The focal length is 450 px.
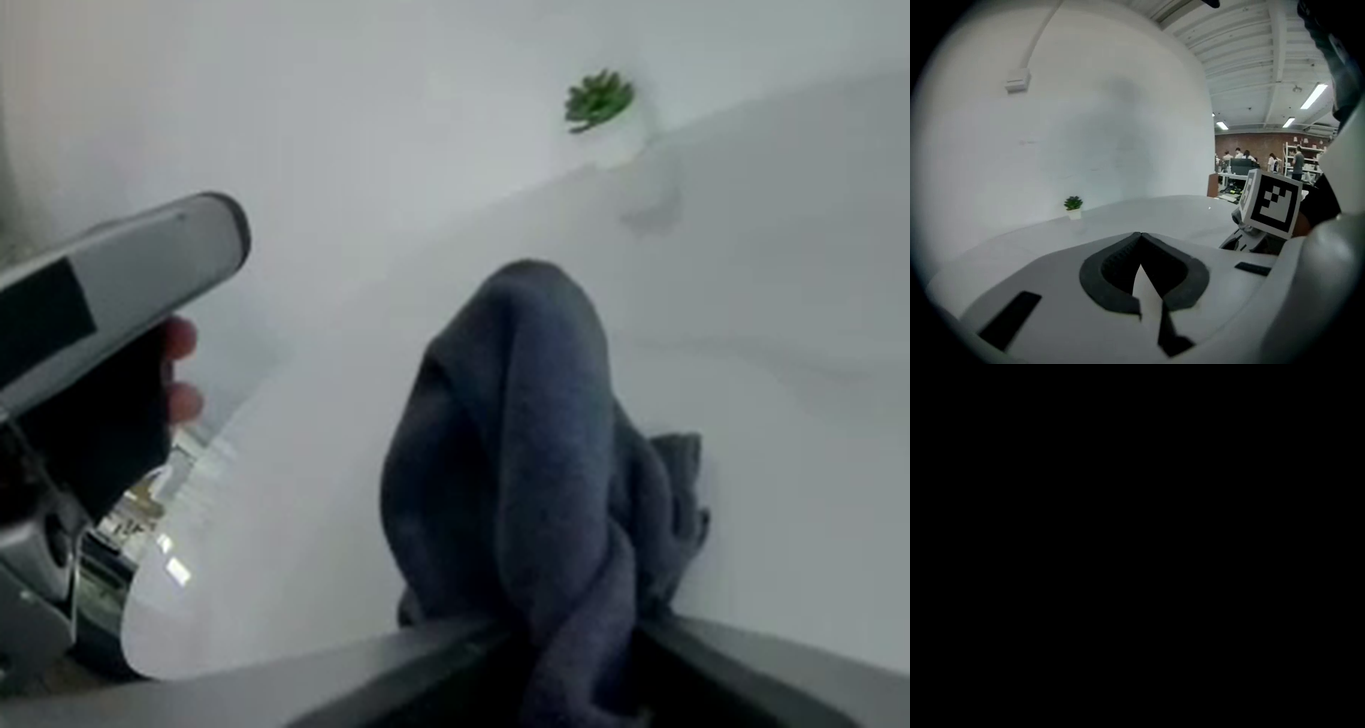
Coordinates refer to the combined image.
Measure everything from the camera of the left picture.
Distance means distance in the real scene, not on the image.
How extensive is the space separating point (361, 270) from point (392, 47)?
407 mm

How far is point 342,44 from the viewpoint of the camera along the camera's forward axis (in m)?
0.524

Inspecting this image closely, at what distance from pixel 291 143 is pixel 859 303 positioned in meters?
0.772

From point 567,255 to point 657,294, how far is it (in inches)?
4.61

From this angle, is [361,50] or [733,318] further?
[361,50]

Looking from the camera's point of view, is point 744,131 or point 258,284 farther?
point 258,284

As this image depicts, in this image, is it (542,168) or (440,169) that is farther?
(440,169)

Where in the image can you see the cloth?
(514, 463)

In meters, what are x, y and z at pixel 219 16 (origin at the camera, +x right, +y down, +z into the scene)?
(-0.375, -0.501, 0.589)

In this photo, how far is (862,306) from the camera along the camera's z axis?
13.4cm

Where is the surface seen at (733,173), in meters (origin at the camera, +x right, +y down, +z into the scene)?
(0.182, -0.135, 0.261)

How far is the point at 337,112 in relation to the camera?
2.001 feet

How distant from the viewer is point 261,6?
54.4 cm

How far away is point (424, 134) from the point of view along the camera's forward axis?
559mm

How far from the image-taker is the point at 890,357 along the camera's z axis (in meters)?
0.115

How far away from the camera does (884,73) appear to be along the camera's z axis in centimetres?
23.1

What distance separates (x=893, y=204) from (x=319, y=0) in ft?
2.080

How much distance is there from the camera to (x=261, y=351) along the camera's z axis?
1.407 metres
